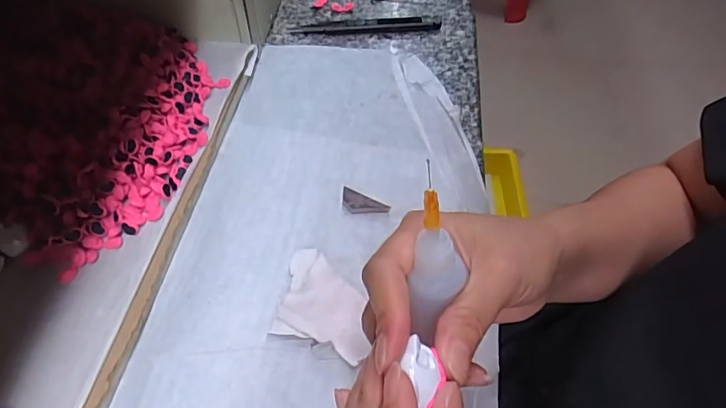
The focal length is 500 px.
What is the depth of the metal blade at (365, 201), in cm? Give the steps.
Opposite edges: (342, 191), (388, 212)
True size ~ 3.9 cm
Size in the image = sqrt((388 - 342)**2 + (212 - 191)**2) = 51 px
Depth = focal length * true size / size in the image = 500 * 3.9 / 51 = 38.2 cm
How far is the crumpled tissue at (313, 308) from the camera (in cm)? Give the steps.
Opposite edges: (276, 310), (370, 349)
True size ~ 6.7 cm
Size in the image = sqrt((370 - 276)**2 + (349 - 310)**2) = 102 px
Depth = focal length * true size / size in the image = 500 * 6.7 / 102 = 32.8 cm
